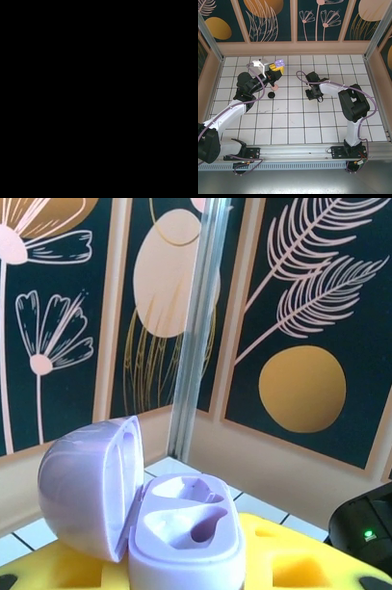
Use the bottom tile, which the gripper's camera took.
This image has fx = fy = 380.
The point at <69, 472> appears at a camera distance of 0.066 m.
The lavender charging case seen at <184, 538> appears at a camera distance of 0.072 m.
The point at <113, 336> appears at a camera distance of 0.678 m.
